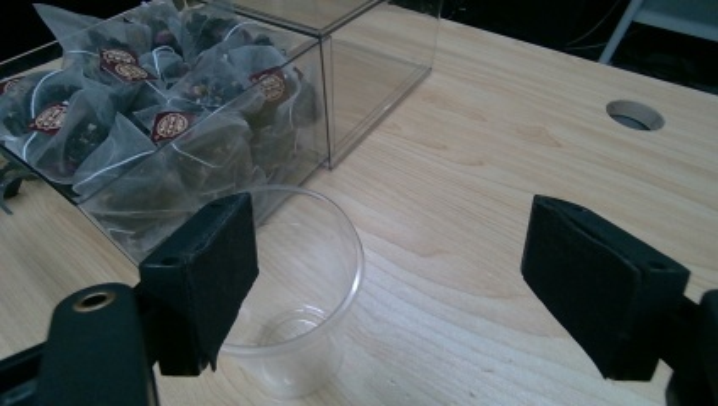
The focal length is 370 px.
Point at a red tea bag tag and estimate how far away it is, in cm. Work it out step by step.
Location: (173, 122)
Edge pixels: (153, 127), (187, 127)
Size in the image = 187 - 153 = 34 px
Physical size ≈ 1.8 cm
Distance = focal length · physical size / size in the image = 370 · 1.8 / 34 = 19.6 cm
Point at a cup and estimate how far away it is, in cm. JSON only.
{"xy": [297, 351], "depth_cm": 13.8}
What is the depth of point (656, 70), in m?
1.667
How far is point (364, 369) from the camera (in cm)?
19.5
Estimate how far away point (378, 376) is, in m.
0.193
